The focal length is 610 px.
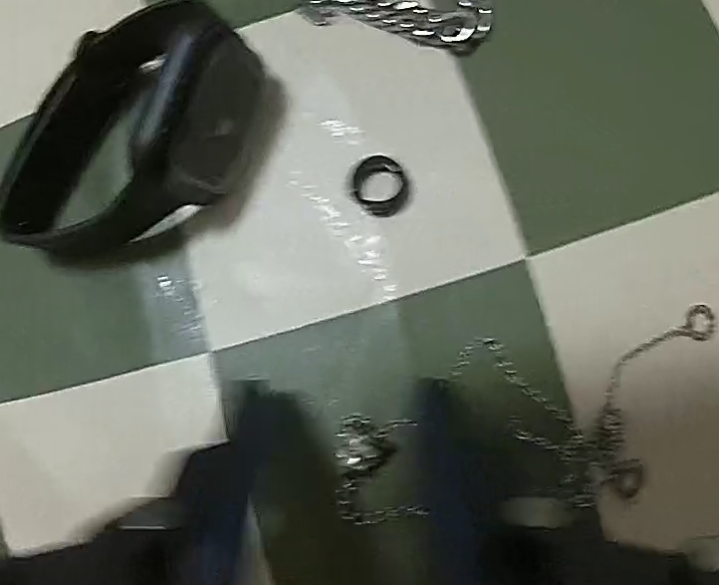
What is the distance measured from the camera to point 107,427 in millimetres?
141

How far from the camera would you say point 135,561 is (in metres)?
0.07

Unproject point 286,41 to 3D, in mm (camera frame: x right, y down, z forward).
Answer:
(-19, -65, 148)

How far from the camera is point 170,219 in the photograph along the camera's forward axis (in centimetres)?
14.6

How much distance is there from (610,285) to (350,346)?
6.1 centimetres

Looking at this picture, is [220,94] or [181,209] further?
[181,209]

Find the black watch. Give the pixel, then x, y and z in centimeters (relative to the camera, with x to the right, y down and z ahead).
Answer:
(145, 130), at (-4.3, -3.2, 11.4)

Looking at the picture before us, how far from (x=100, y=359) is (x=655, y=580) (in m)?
0.13

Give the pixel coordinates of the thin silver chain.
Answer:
[602,438]

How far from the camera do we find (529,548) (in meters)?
0.08

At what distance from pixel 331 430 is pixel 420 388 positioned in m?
0.02

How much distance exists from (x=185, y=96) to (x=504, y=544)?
100 mm

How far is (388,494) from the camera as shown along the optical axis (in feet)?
0.43

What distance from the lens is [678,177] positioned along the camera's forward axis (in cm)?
13.2

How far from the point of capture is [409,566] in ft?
0.42

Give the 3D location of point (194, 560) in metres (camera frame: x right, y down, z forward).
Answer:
(-0.023, 0.038, 0.078)

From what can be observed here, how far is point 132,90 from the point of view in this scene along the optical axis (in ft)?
0.49

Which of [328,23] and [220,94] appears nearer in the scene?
[220,94]
